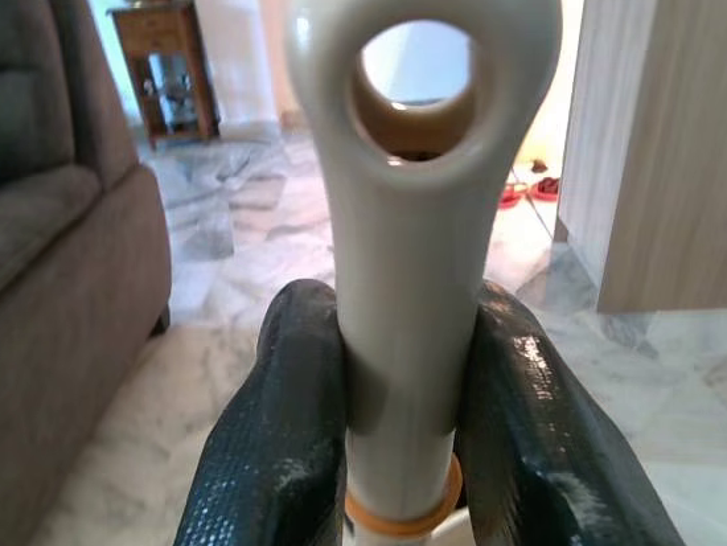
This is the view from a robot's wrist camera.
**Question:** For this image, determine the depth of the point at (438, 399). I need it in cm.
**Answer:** 8.3 centimeters

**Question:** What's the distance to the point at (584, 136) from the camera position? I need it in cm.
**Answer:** 133.1 centimeters

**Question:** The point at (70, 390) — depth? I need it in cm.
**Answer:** 88.4 centimeters

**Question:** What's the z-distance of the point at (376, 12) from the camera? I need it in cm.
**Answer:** 7.6 centimeters

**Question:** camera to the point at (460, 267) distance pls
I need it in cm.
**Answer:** 7.0 centimeters

